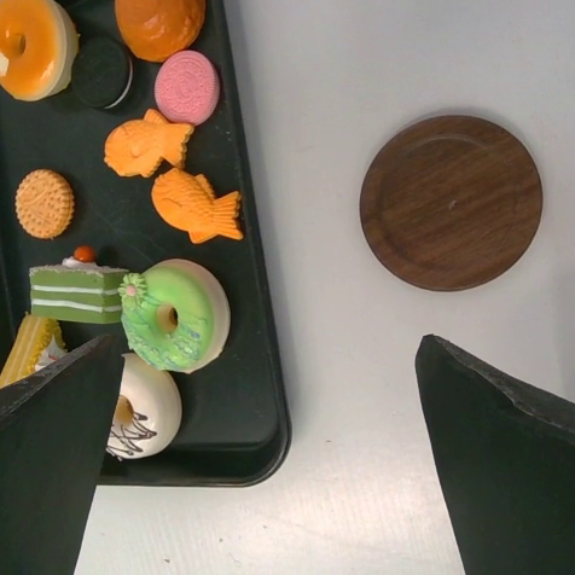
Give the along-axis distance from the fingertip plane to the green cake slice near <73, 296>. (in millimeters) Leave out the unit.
125
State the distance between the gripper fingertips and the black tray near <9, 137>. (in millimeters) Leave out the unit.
334
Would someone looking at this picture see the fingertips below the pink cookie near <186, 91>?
yes
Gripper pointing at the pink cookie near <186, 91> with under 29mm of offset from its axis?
no
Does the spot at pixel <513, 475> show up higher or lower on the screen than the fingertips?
lower
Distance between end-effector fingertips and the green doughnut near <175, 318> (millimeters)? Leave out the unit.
181
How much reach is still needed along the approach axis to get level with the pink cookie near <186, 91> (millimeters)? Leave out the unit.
212
